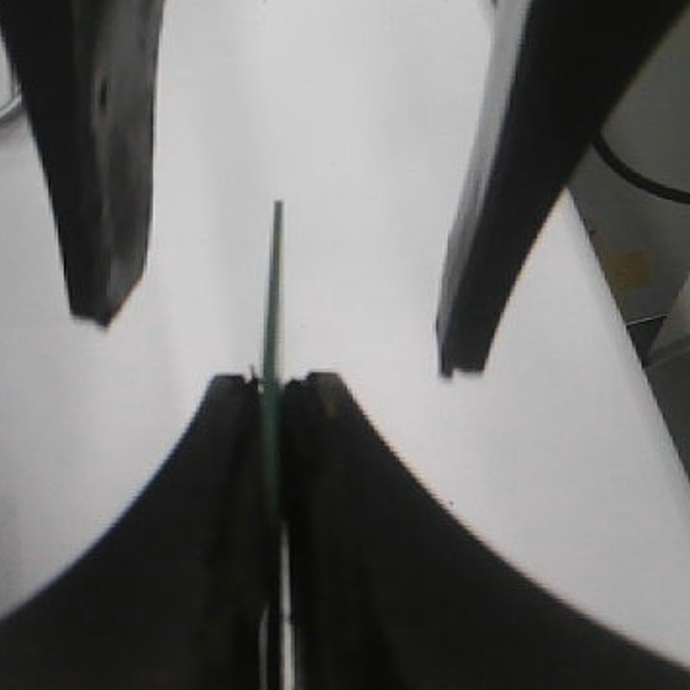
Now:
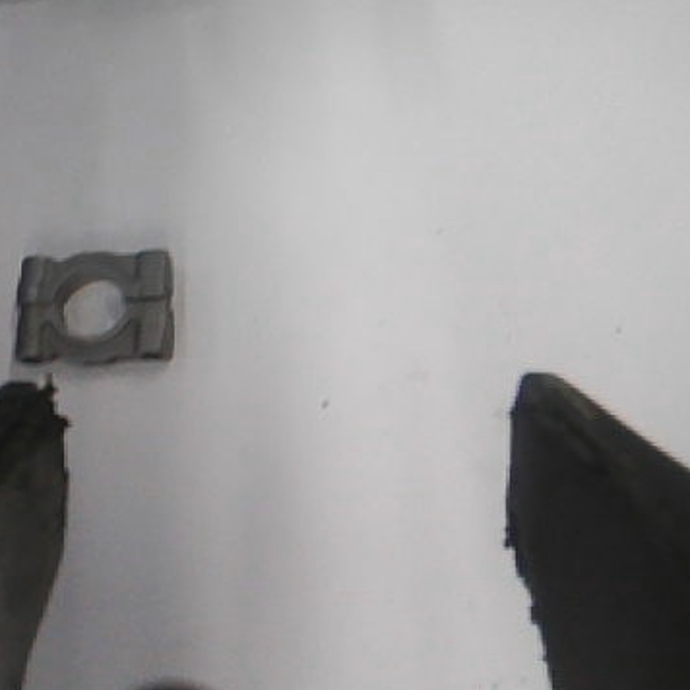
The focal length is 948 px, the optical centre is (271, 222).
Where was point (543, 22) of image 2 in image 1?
[351, 155]
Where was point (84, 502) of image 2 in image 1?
out of view
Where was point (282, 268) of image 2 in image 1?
[91, 478]
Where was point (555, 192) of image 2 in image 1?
[380, 350]
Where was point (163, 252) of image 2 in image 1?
out of view
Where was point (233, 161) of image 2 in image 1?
[30, 355]
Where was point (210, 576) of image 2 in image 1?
out of view
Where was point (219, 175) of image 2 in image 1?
[16, 373]
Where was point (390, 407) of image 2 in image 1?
hidden
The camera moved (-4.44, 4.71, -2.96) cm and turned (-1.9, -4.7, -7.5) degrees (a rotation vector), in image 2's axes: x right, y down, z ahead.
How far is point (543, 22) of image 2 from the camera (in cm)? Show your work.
Match in image 1: (351, 155)
Lens distortion: small
With the camera's turn undone = (351, 155) rotated by (1.9, 4.7, 7.5) degrees = (440, 139)
Disparity in y = 139 − 22 = 117 px
Pixels from centre = 139 − 222 = -83 px
Depth = (focal length × move down − pixels from centre × move ahead) / disparity = (948 × 4.71 − (-83) × (-2.96)) / 117 = (4465.08 − 245.68) / 117 = 4219.4 / 117 = 36.1 cm
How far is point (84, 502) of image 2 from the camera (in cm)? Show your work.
Match in image 1: out of view, so can't triangulate
Depth by eye ≈ 30.4 cm
